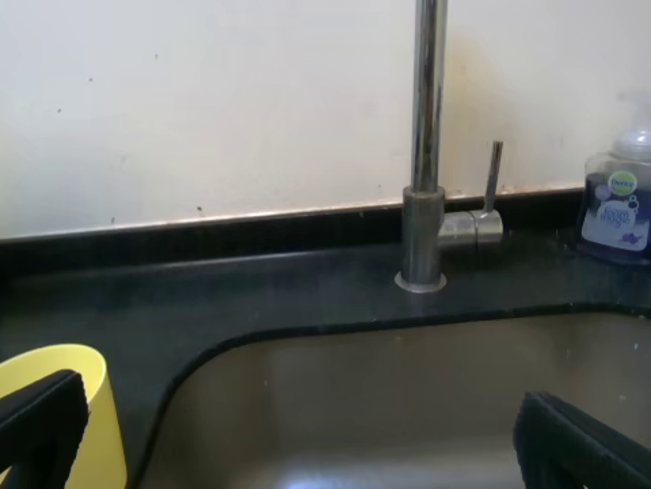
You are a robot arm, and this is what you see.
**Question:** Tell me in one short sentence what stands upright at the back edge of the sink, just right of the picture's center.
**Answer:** It is a metal faucet with a side lever.

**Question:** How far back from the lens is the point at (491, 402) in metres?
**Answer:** I'd estimate 0.379 m.

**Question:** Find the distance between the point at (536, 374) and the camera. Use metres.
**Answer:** Close to 0.385 m.

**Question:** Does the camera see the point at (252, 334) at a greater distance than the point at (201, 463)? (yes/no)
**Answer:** Yes

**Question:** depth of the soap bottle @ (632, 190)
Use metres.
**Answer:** Roughly 0.425 m from the viewpoint.

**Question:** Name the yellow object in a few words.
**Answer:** A plain cup or tumbler

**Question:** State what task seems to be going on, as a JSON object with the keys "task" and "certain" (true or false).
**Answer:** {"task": "possibly picking up or placing the yellow cup beside the sink", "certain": false}

